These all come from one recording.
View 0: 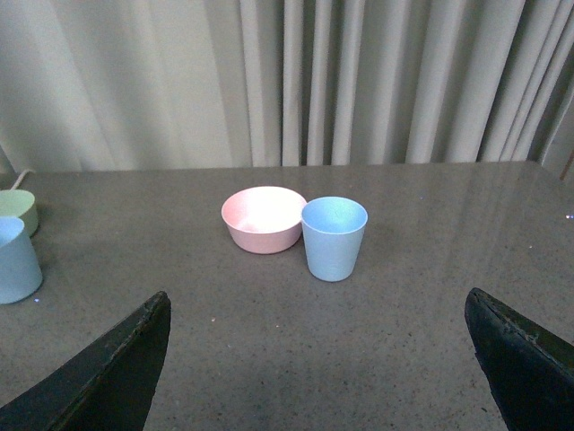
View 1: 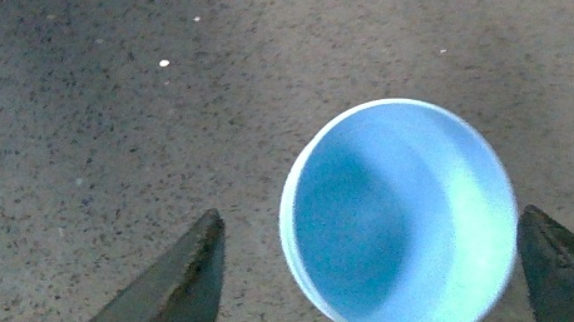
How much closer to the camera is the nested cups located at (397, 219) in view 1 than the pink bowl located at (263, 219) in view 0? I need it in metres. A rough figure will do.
0.31m.
